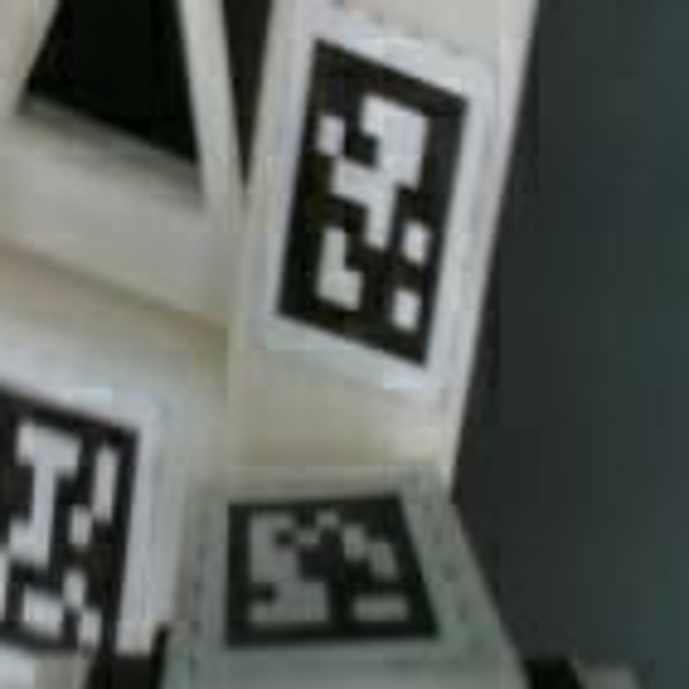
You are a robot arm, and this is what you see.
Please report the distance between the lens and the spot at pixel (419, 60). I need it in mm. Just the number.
95

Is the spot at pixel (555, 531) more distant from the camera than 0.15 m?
yes

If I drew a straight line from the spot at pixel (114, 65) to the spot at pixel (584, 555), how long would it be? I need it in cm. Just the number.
14.5

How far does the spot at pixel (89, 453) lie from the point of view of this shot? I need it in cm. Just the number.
9.6

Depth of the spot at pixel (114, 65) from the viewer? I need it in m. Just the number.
0.181

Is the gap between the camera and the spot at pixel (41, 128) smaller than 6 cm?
no

